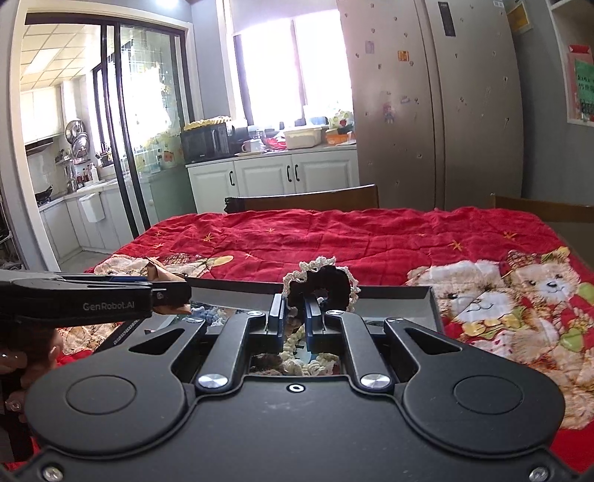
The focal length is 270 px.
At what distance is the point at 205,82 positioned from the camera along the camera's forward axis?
2135mm

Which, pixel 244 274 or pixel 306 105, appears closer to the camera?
pixel 244 274

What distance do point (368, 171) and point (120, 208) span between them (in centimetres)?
220.9

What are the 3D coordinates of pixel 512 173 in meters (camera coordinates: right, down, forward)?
(1.111, -0.306, 1.070)

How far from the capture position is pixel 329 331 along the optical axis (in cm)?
9.0

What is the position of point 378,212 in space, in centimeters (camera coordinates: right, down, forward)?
(17.2, -4.4, 55.6)

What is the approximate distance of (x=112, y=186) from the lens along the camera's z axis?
2.181 metres

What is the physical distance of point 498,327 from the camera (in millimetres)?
215

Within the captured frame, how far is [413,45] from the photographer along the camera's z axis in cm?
100.5

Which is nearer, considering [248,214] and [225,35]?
[248,214]

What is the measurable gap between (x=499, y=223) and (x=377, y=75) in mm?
1012

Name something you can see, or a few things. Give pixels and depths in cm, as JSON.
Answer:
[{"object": "packet", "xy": [163, 274], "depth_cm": 20.9}]

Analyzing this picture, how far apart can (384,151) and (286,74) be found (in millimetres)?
1276

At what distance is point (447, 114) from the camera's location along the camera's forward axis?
3.572 ft

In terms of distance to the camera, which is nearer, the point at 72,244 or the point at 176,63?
the point at 176,63

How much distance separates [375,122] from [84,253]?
11.710 ft

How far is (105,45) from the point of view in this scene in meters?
1.224

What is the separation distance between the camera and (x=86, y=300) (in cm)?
10.8
